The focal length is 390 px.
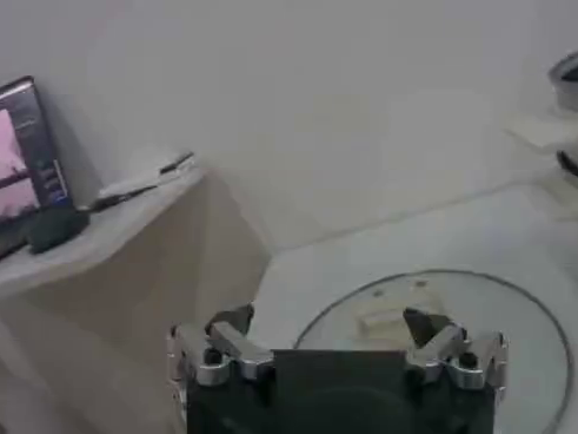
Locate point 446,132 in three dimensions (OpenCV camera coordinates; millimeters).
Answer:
(259, -138, 623)

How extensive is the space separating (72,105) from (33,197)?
0.182m

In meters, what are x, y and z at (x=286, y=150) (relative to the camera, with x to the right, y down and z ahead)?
(-0.003, -0.117, 0.688)

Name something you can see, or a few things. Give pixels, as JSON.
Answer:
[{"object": "cover", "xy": [502, 324]}]

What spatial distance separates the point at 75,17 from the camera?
66.9 cm

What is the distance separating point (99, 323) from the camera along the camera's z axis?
932mm

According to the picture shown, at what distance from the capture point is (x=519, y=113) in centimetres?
59.0

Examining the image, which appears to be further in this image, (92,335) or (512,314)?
(92,335)

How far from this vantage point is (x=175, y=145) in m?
0.725

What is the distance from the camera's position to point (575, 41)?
0.537m

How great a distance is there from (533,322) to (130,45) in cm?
71.1

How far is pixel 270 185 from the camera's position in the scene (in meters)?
0.721

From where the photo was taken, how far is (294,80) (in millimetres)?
638

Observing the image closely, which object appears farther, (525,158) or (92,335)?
(92,335)

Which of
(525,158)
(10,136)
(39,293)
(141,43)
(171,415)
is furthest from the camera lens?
(171,415)

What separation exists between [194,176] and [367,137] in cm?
30.0

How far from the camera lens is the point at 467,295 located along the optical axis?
1.442ft

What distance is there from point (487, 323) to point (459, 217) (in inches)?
9.94
